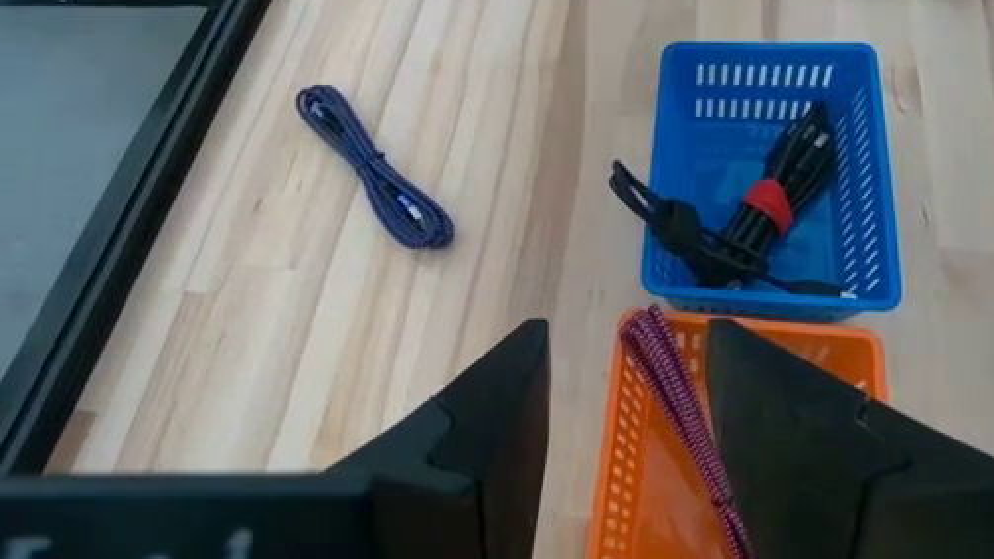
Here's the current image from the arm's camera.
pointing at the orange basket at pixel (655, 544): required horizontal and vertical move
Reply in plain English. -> 27 millimeters to the right and 175 millimeters down in the gripper's own frame.
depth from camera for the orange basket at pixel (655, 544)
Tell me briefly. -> 293 millimeters from the camera.
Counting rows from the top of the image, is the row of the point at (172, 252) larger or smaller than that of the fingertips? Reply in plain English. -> The row number is smaller for the point at (172, 252).
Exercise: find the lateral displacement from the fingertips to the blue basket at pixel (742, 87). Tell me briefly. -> Looks like 88 millimeters to the right.
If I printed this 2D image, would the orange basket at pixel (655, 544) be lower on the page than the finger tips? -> Yes.
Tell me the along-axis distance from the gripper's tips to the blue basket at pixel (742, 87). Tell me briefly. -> Roughly 289 millimeters ahead of the tips.
